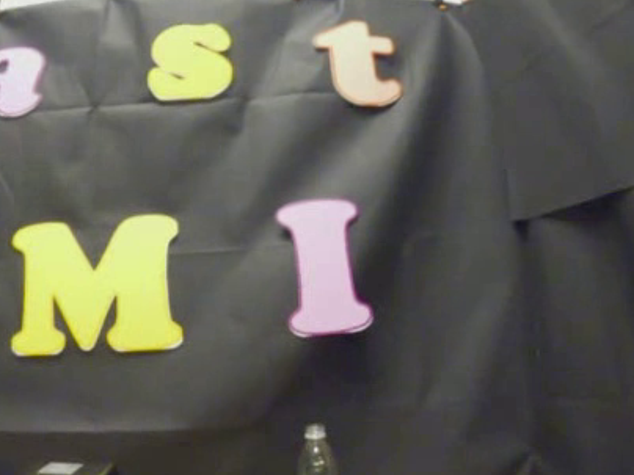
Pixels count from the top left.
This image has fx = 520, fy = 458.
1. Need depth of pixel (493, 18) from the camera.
The depth of pixel (493, 18) is 114.2 centimetres.
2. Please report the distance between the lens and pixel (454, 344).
The camera is separated from pixel (454, 344) by 99.9 centimetres.
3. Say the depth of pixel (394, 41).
Pixel (394, 41) lies at roughly 121.6 centimetres from the camera.
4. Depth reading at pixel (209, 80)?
Pixel (209, 80) sits 110.5 centimetres from the camera.
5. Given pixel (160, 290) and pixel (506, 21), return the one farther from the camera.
Of the two, pixel (160, 290) and pixel (506, 21), the farther is pixel (506, 21).
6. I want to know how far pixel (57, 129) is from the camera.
Pixel (57, 129) appears at a camera distance of 101.1 centimetres.
